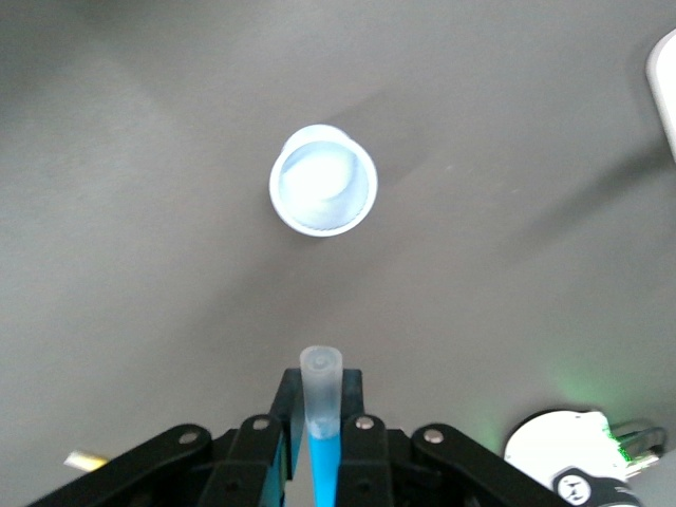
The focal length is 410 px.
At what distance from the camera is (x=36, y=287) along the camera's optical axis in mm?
466

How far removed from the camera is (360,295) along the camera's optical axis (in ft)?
1.685

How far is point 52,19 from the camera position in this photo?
14.24 inches

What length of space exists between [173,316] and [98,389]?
0.516 feet

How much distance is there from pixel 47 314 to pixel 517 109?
586mm

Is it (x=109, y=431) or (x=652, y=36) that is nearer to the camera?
(x=652, y=36)

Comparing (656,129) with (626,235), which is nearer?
(656,129)

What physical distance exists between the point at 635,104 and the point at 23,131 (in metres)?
0.639

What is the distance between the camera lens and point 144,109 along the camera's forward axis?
1.310ft

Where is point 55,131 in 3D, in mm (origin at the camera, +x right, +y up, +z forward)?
(-282, 122, 399)

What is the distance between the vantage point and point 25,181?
0.416 m

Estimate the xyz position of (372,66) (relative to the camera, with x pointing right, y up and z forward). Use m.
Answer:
(0.031, 0.188, 0.404)

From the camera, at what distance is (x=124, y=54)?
0.378 meters

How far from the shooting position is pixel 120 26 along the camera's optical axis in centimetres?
36.9

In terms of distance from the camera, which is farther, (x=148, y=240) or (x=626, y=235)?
(x=626, y=235)

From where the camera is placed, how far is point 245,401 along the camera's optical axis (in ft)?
1.865

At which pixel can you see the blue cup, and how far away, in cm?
(322, 180), 43.9 cm

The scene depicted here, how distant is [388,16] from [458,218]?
228mm

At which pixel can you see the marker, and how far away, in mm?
(322, 417), 152 mm
